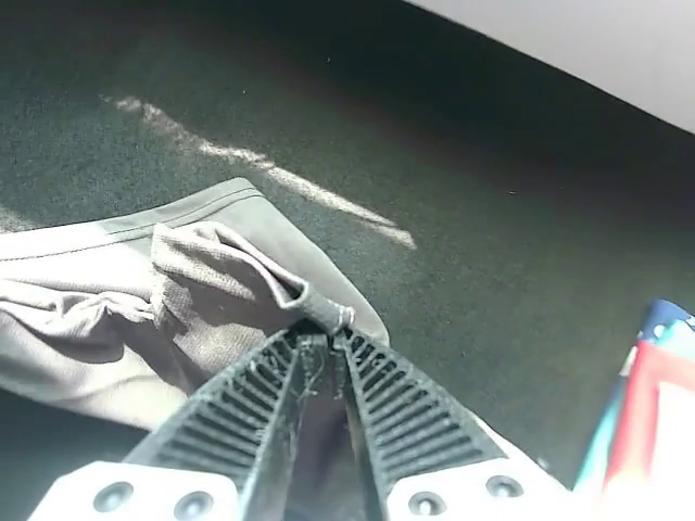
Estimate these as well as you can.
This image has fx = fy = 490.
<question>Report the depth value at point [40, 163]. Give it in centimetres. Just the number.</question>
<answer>35.6</answer>
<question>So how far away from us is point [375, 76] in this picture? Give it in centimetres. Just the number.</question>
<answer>38.5</answer>
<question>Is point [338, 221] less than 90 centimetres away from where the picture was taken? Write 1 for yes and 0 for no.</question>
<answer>1</answer>
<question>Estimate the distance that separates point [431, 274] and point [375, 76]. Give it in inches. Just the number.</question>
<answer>6.4</answer>
